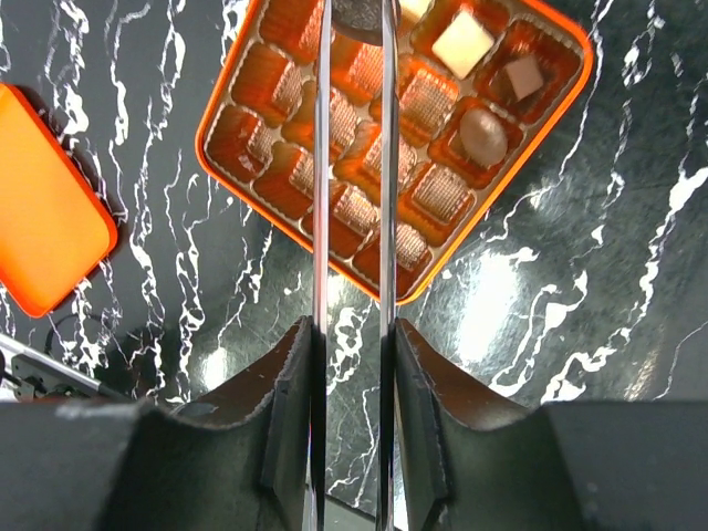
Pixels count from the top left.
In a left-right flipped copy of this picture, which side would the orange lid @ (50, 221) be on relative to the cream square chocolate @ (461, 42), right or left? Format: JSON

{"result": "right"}

To make the brown square @ (523, 77) as far from the camera as the orange lid @ (50, 221), which way would the brown square @ (523, 77) need to move, toward the camera or away from the camera? Format: JSON

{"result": "away from the camera"}

Suppose someone at the camera is told the brown square @ (523, 77) is rightward of the orange lid @ (50, 221). Were they told the truth? Format: JSON

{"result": "yes"}

With a gradient filter shading the lower part of the frame, which of the cream square chocolate @ (461, 42) or the orange lid @ (50, 221) receives heavier shading? Format: JSON

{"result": "the orange lid"}

Suppose the photo fades out column by column, beginning on the left. Is the brown square @ (523, 77) gone before the middle of the picture? Format: JSON

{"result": "no"}

Rebuilding this photo as paper cutout layers, should the cream square chocolate @ (461, 42) be placed behind the orange lid @ (50, 221)? Format: JSON

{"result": "no"}

